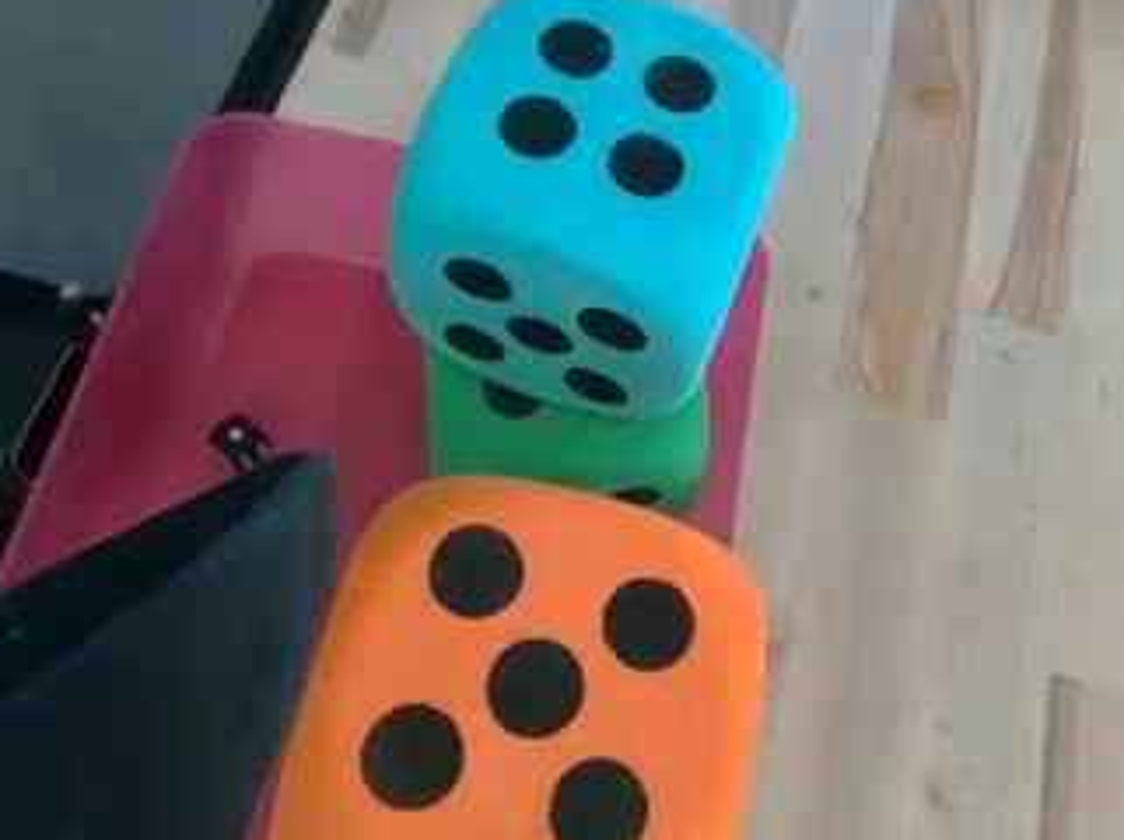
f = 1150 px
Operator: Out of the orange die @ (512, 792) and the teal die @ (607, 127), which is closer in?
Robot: the orange die
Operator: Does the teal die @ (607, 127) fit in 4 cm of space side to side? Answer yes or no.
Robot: no
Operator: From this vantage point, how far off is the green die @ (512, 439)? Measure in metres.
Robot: around 0.306 m
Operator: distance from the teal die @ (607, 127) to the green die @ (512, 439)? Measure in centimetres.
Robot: around 9.4 cm
